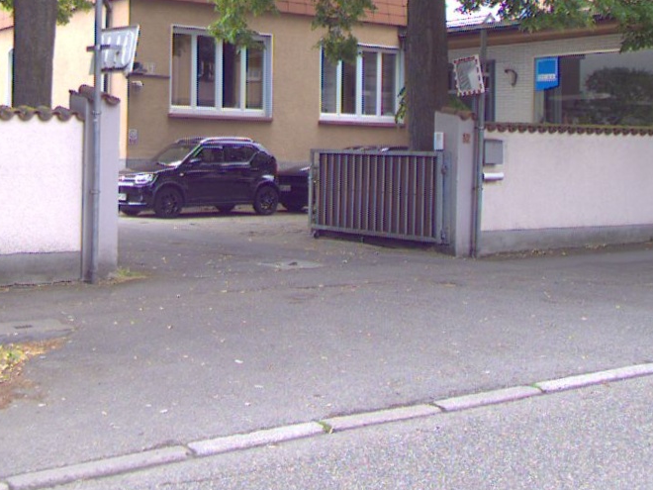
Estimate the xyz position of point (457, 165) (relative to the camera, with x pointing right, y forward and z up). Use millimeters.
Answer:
(1736, 13755, 1050)

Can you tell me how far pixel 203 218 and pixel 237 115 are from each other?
6145 millimetres

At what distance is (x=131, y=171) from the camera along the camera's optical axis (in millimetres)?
18915

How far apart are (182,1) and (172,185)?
463cm

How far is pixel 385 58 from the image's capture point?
26.6 metres

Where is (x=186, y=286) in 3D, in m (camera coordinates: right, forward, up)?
(-1.37, 9.52, -0.39)

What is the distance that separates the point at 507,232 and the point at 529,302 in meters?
4.78

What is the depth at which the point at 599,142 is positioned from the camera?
1585cm

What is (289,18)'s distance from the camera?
76.5 feet

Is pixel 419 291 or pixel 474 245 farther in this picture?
pixel 474 245

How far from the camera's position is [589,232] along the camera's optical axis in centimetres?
1578

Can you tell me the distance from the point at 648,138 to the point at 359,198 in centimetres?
508

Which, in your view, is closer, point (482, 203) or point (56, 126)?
point (56, 126)

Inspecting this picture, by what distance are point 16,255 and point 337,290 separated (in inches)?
127

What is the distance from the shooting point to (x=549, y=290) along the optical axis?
1066 centimetres

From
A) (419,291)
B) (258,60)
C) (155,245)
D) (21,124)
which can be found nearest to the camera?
(21,124)

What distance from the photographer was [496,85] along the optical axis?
79.8 feet

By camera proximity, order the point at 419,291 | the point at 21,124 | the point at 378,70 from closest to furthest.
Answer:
the point at 21,124
the point at 419,291
the point at 378,70

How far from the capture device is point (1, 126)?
30.8ft

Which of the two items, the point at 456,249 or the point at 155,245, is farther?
the point at 456,249

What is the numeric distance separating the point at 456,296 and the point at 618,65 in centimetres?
2278

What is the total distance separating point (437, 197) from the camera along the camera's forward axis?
13773mm

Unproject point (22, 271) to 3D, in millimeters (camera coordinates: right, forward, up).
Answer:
(-3087, 9657, -285)
